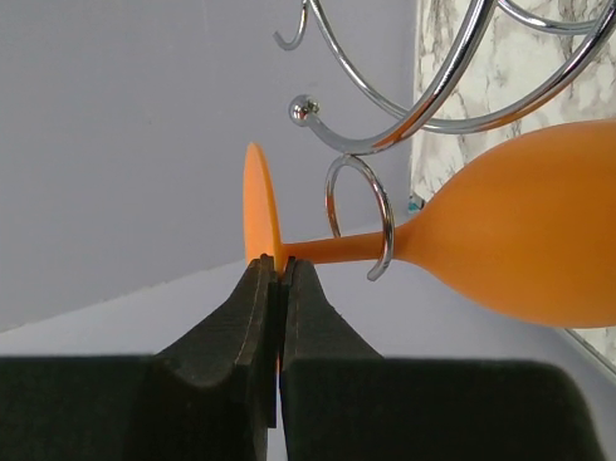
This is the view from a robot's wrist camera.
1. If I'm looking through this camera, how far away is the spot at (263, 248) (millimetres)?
154 mm
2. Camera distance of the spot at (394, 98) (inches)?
24.1 in
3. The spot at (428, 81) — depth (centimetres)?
56.2 cm
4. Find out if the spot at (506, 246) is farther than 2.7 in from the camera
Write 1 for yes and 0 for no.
1
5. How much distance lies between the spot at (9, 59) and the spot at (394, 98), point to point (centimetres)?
41.9 cm
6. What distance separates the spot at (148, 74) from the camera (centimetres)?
49.4 cm
